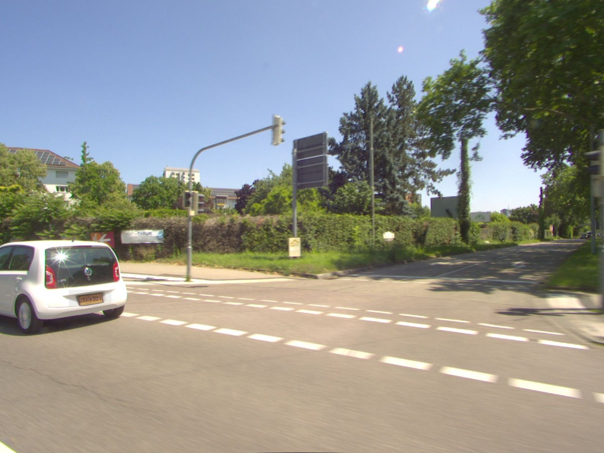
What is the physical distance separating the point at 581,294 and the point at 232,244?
15.5m

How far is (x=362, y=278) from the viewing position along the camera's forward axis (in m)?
14.0

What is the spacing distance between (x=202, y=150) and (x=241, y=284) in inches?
188

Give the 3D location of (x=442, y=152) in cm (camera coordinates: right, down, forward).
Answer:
(800, -404, 2127)

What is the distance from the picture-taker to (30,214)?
68.1 ft

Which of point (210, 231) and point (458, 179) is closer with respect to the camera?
point (210, 231)

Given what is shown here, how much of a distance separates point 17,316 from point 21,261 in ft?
2.83

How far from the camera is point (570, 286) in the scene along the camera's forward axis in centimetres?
1032

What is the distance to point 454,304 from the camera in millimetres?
8302

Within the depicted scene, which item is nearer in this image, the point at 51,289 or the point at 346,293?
the point at 51,289

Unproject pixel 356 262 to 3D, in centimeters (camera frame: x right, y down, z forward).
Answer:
(244, 156, 1665)

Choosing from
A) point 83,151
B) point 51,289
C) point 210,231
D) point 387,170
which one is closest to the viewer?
point 51,289

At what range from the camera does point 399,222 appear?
98.5 feet

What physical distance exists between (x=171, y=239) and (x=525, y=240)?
60645mm

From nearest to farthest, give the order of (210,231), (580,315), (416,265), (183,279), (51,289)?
1. (51,289)
2. (580,315)
3. (183,279)
4. (416,265)
5. (210,231)

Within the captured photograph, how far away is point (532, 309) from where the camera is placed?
8049 mm

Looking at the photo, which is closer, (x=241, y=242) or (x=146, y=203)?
(x=241, y=242)

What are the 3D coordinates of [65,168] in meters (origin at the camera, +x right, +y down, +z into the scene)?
(-44.57, -10.51, 69.49)

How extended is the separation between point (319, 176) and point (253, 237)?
5793 millimetres

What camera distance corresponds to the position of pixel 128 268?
6532 millimetres

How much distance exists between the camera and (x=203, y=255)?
19025mm

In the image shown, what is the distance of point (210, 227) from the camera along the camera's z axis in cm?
2018

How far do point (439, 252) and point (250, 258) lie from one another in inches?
567
